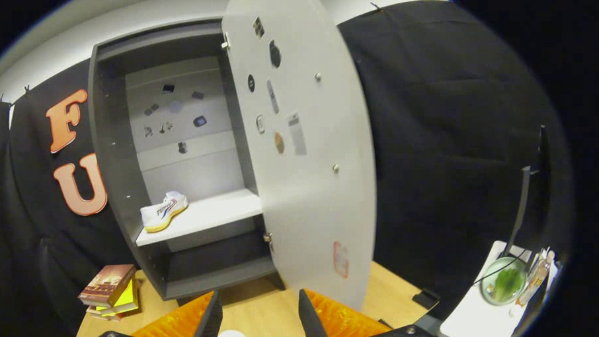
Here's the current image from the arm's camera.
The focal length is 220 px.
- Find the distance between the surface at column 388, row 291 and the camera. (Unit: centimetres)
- 47.2 centimetres
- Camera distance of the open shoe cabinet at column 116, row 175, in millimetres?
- 387 millimetres
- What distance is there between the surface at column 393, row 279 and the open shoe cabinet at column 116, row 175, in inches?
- 32.1 inches
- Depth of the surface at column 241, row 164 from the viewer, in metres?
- 0.736 metres
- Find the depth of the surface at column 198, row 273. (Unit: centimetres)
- 48.1 centimetres
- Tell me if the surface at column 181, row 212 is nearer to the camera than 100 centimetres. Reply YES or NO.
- YES
